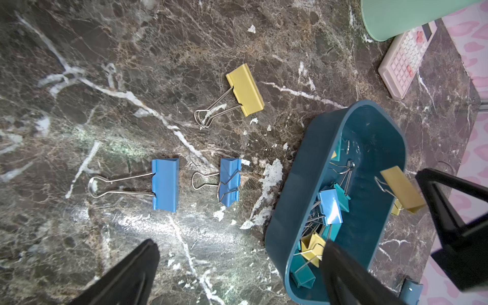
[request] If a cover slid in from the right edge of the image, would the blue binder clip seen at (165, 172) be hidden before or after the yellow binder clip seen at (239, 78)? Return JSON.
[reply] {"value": "after"}
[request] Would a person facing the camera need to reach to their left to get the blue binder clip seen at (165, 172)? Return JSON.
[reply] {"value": "no"}
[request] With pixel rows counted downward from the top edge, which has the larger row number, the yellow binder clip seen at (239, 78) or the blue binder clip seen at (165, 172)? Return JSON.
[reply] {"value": "the blue binder clip"}
